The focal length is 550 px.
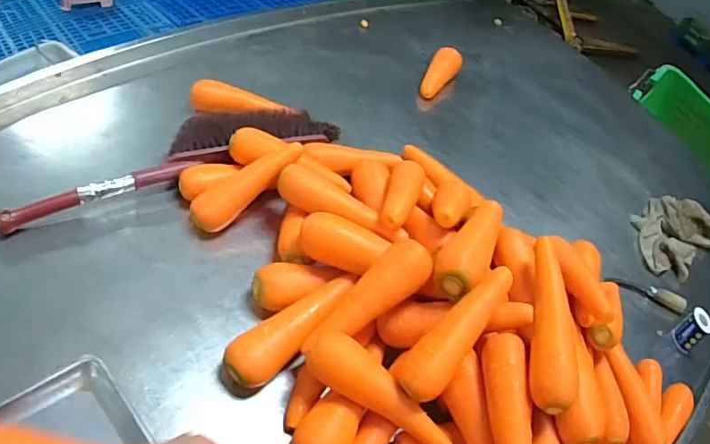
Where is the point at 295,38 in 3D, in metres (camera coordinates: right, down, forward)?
(-0.101, -0.387, 1.114)

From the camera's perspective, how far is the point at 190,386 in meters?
0.558

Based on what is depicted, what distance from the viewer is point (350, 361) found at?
1.732 ft

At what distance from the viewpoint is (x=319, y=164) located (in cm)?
77.1

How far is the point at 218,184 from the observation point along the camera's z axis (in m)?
0.708

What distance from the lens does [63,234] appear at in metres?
0.650

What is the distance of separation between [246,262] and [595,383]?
18.24 inches

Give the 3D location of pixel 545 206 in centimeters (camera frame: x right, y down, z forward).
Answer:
(34.7, -4.3, 95.6)

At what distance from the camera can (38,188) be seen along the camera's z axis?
698 millimetres

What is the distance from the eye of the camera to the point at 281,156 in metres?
0.728

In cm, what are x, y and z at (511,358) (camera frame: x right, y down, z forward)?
(16.8, 12.8, 54.4)

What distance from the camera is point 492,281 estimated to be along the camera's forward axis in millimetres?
571

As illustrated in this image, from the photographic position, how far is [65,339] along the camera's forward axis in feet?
1.820
